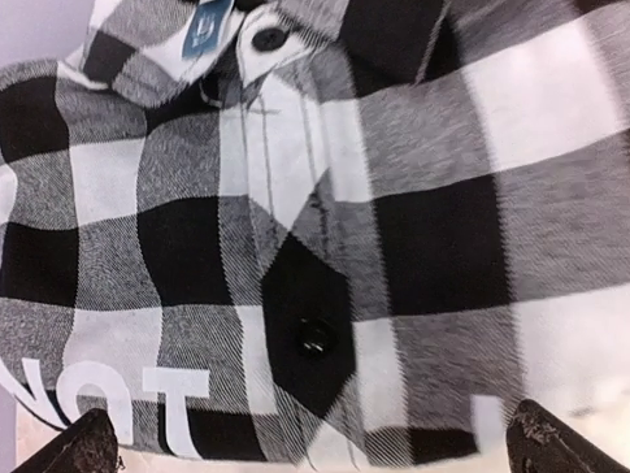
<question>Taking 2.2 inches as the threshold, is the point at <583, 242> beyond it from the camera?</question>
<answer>yep</answer>
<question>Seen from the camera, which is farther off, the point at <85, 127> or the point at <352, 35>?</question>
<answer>The farther one is the point at <85, 127>.</answer>
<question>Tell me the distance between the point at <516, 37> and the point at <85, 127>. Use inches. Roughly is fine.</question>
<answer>I'd say 6 inches.</answer>
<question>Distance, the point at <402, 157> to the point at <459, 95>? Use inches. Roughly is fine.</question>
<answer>Approximately 1 inch.</answer>
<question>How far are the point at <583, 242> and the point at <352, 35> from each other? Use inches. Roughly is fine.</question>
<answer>About 4 inches apart.</answer>
